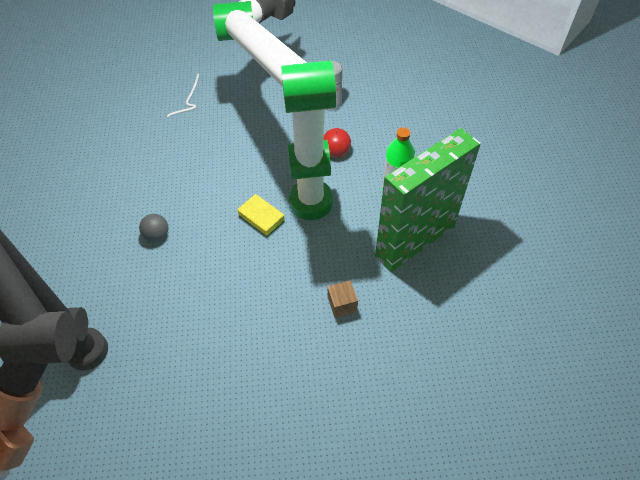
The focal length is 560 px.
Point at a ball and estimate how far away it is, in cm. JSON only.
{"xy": [153, 227], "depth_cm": 129.7}
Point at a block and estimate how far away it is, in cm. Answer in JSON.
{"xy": [342, 299], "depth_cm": 119.4}
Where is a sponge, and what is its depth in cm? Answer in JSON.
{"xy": [261, 215], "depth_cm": 134.8}
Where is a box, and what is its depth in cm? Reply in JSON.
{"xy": [424, 198], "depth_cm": 112.1}
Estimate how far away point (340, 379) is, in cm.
115.2
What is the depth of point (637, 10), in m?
1.807
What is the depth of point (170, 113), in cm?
157.8
